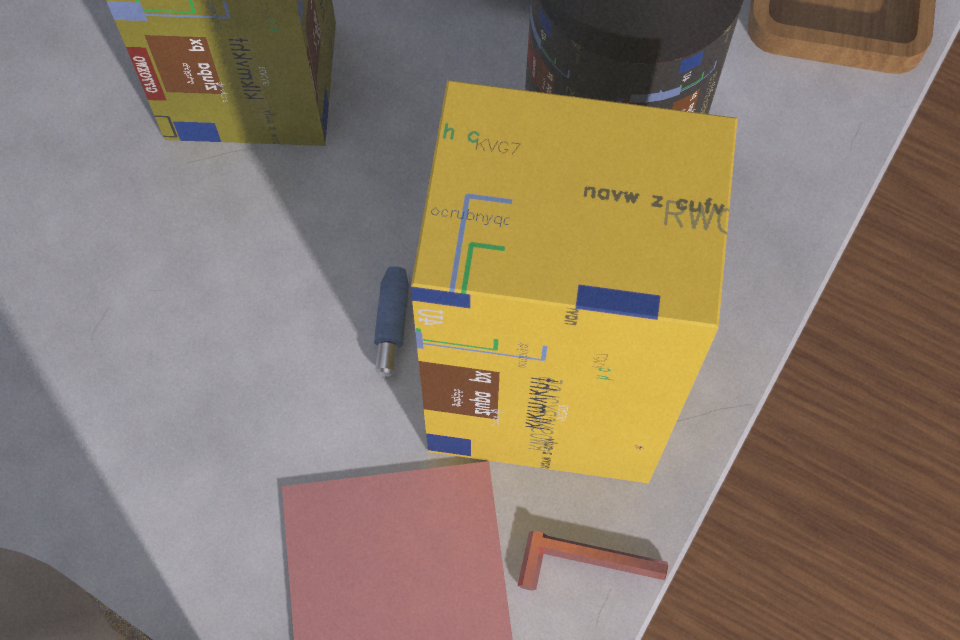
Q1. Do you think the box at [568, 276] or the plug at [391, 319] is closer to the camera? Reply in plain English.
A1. the box

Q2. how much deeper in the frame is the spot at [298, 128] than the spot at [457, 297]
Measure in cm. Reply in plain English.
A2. It's 20.3 centimetres farther away.

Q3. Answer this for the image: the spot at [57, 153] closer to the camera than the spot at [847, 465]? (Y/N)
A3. Y

